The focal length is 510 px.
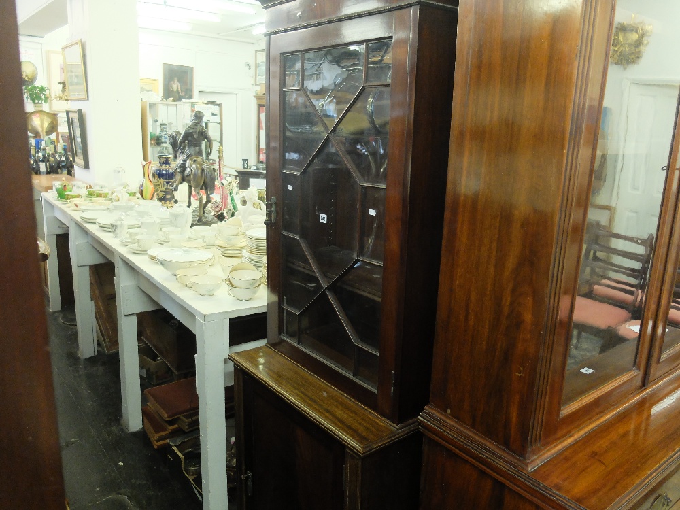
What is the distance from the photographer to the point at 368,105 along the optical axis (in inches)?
45.3

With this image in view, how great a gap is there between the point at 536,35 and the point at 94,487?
2.34 metres

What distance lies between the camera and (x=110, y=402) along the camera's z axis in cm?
289

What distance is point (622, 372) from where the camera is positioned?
3.85ft

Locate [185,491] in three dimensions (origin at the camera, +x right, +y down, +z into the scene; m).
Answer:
(-0.66, 1.01, 2.20)

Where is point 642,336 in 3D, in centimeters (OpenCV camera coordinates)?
(70, 19, 119)

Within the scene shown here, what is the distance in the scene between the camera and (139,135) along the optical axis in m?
4.62

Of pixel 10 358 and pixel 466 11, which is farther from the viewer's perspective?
pixel 466 11

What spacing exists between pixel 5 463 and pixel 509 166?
0.81 metres

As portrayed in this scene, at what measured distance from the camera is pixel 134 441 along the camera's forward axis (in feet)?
8.32

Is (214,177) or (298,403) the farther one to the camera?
(214,177)

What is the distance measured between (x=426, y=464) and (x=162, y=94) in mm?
8874

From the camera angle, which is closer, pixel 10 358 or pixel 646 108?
pixel 10 358

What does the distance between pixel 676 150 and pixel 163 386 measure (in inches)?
97.9

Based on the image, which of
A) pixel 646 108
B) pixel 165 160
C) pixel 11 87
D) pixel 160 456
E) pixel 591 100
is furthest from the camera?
pixel 165 160

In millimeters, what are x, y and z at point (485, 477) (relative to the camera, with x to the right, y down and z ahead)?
(289, 443, 1022)

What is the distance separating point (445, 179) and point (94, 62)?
4060mm

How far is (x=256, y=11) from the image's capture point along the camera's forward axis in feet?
23.0

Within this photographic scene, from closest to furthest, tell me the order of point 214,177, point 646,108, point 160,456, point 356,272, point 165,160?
point 646,108 → point 356,272 → point 160,456 → point 214,177 → point 165,160

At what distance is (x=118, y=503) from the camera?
210 cm

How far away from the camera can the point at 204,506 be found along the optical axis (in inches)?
75.7

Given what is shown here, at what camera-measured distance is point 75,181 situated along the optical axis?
4.77m

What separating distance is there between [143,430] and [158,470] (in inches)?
14.5
